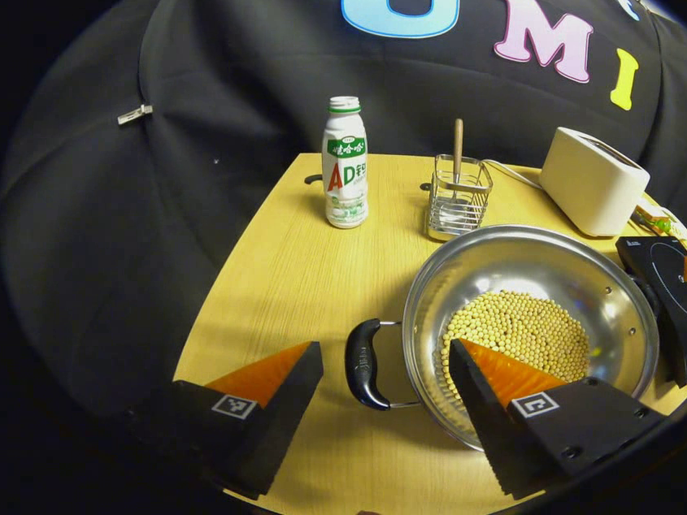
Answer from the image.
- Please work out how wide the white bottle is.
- About 5.3 centimetres.
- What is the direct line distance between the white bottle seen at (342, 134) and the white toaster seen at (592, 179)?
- About 42.2 centimetres.
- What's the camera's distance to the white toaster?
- About 34.4 centimetres.
